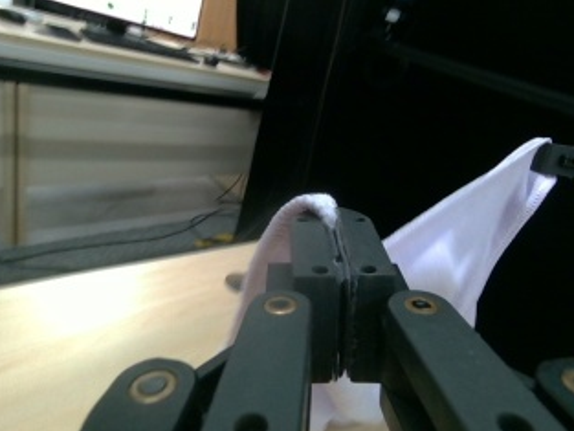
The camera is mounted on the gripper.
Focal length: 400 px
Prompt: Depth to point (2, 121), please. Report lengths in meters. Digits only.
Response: 1.20

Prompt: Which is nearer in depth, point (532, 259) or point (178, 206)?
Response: point (532, 259)

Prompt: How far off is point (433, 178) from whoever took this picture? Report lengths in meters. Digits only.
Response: 1.25

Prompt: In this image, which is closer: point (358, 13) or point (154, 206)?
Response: point (358, 13)

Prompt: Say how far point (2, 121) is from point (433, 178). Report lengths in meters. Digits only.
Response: 1.34

